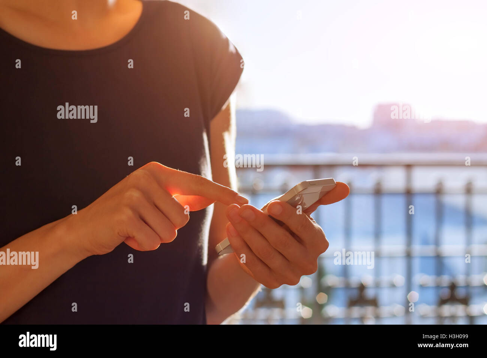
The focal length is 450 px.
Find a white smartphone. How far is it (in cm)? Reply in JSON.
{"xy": [293, 199], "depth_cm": 38.7}
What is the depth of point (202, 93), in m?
0.52
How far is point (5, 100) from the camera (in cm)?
42.9
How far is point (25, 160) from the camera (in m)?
0.43
